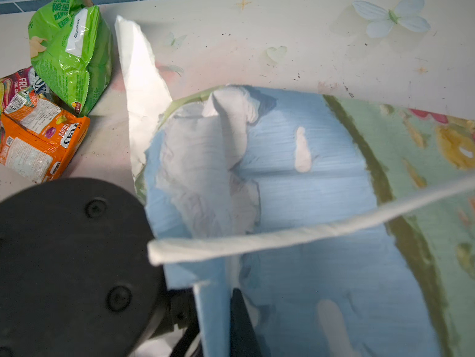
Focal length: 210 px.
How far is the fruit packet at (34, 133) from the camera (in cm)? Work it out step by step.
Actual size: about 13.3 cm
Edge pixels: (0, 114), (72, 156)
Apparent size = sqrt((72 - 0)^2 + (156 - 114)^2) = 83 px
Depth = focal length * actual size / apparent size = 210 * 13.3 / 83 = 33.7 cm
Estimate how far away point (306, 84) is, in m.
0.32
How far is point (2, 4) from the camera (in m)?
0.53
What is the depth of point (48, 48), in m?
0.32
